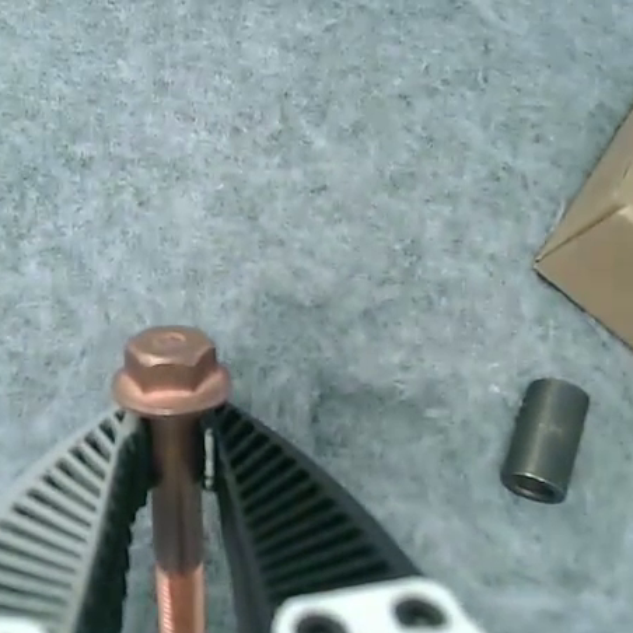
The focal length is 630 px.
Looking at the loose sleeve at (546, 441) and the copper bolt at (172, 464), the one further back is the loose sleeve.
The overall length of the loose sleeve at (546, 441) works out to 3.9 cm.
